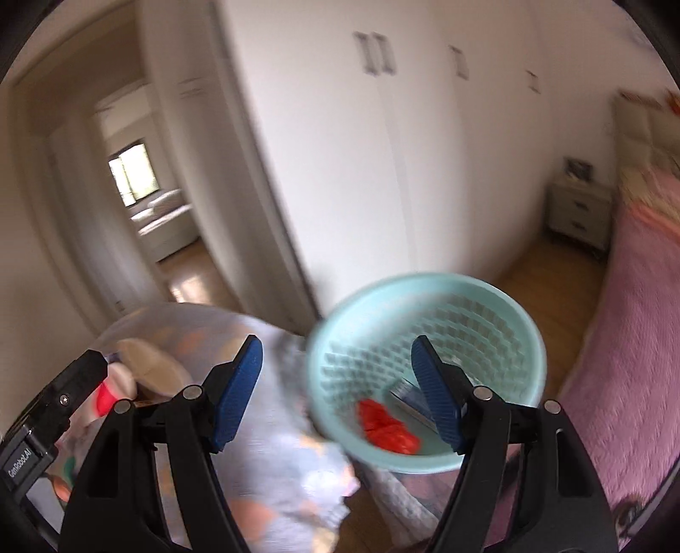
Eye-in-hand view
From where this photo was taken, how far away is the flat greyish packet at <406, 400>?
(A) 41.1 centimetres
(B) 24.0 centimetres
A
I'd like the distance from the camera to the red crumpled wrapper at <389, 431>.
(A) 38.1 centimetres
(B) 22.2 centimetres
A
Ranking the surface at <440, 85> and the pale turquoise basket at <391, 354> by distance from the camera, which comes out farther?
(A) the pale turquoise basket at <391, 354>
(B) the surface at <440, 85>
B
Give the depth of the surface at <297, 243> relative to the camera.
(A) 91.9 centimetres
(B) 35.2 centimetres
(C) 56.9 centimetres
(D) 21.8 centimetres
C
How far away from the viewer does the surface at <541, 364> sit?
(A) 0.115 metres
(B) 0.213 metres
B
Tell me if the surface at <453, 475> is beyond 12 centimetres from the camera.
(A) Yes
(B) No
A
